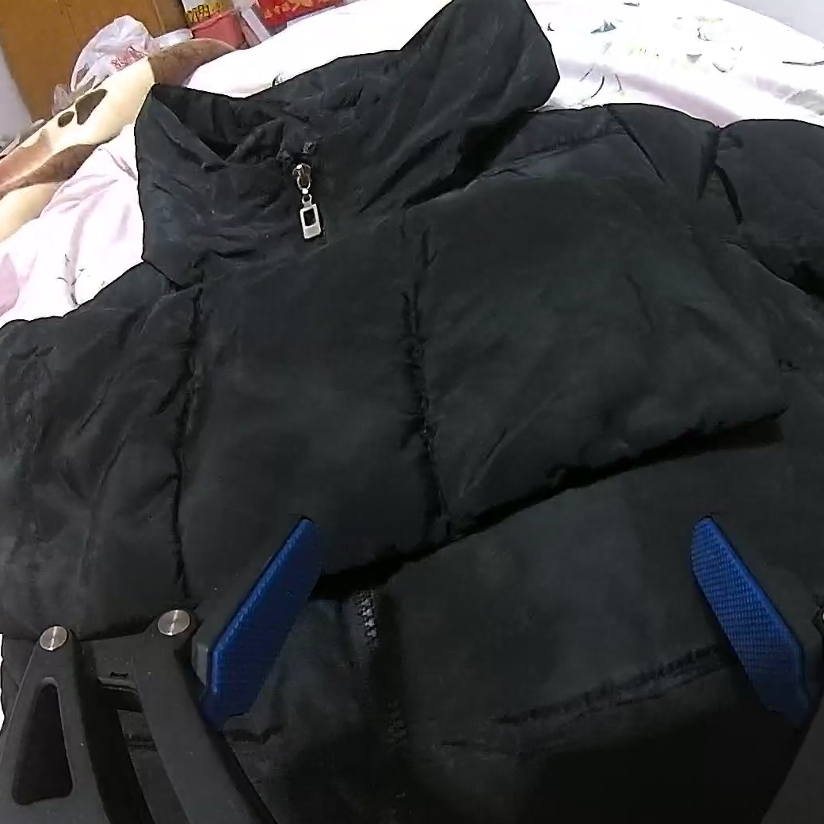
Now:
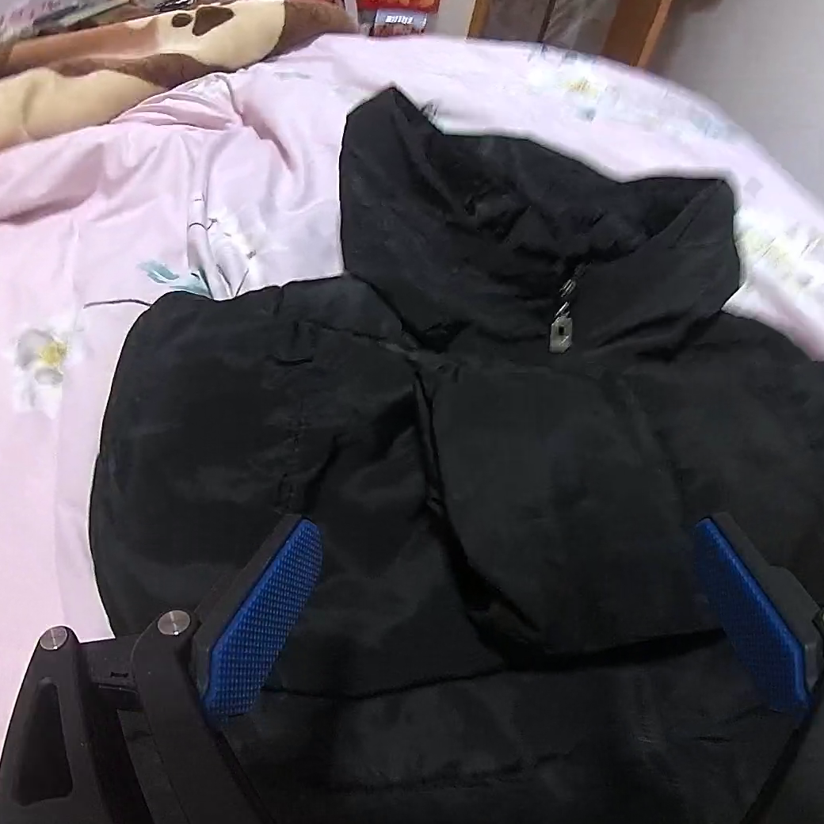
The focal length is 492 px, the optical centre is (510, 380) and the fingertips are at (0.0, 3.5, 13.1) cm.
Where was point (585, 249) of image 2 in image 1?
[341, 126]
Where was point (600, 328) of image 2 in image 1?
[355, 193]
